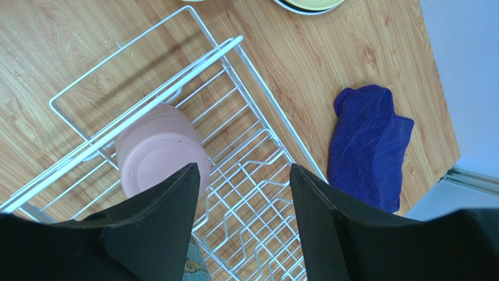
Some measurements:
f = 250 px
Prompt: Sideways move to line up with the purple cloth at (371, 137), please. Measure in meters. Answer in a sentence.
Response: The TCP must translate sideways to align with the purple cloth at (371, 137), by 0.229 m to the right.

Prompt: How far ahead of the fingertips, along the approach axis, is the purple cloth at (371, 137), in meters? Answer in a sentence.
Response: Ignoring sideways offset, the purple cloth at (371, 137) is ahead of the fingertips along the gripper's axis by 0.214 m.

